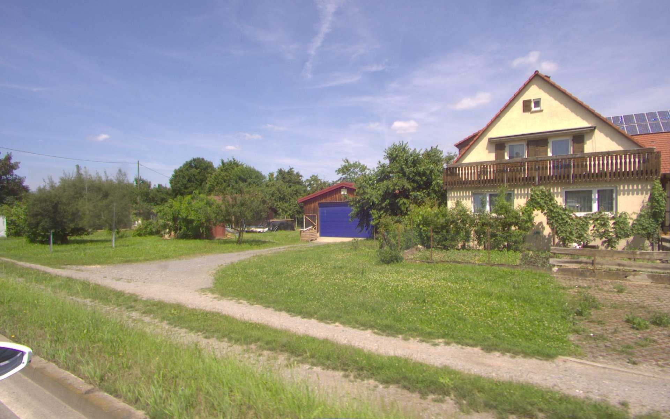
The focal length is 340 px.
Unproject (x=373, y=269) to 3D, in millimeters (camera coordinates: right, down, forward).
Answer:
(1236, 1674, 11087)

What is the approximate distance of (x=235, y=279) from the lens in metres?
9.60

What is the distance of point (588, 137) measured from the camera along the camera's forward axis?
17.7 meters

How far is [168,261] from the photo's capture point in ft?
52.4

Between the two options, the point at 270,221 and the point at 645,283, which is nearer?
the point at 645,283

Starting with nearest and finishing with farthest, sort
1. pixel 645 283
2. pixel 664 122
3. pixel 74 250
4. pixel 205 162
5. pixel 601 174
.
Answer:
pixel 645 283 → pixel 601 174 → pixel 74 250 → pixel 664 122 → pixel 205 162

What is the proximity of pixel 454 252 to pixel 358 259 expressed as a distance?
4655 millimetres

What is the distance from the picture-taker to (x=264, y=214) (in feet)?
84.9

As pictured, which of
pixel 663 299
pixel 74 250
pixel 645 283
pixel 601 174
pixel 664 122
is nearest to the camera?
pixel 663 299

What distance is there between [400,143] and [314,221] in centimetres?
1221

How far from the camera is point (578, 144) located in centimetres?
1786

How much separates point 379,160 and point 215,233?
15.2 metres

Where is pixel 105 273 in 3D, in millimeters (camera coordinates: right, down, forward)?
(-8119, 1953, 12079)

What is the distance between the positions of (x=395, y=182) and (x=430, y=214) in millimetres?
5407

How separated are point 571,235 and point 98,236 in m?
33.4

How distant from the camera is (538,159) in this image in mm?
16684

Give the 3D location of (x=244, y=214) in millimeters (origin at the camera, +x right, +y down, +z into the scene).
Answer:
(-6553, -90, 24615)

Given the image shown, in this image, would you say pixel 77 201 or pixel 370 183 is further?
pixel 370 183

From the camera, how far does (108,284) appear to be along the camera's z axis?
9.16m

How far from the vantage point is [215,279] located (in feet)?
34.6

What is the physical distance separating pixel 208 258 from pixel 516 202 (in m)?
15.9

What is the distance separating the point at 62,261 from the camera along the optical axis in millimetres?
14766

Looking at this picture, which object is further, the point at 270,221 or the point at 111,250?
the point at 270,221
